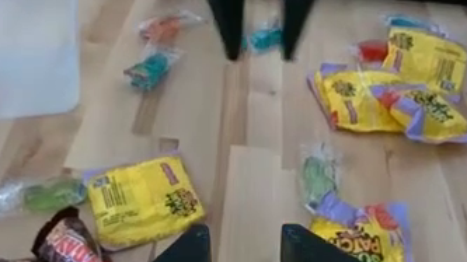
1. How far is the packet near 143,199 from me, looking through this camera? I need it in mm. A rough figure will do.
334
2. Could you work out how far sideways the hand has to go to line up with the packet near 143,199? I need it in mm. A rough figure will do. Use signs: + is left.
57
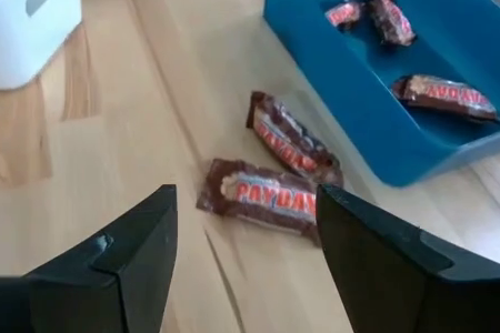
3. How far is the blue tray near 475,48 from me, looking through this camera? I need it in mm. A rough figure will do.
364
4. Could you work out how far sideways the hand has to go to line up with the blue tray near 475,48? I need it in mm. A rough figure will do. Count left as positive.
-242
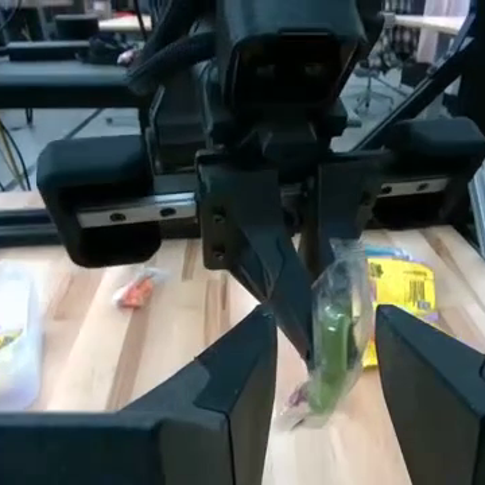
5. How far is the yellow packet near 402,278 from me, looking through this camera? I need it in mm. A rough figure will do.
463
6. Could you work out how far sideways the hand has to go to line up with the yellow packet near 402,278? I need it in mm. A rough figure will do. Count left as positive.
-109
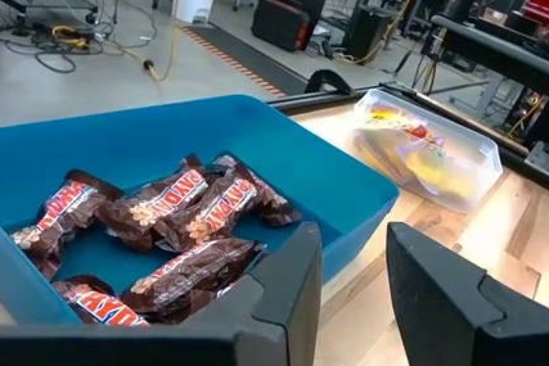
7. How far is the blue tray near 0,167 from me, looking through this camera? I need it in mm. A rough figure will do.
250
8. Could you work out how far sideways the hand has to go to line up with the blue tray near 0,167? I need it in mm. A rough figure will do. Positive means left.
202
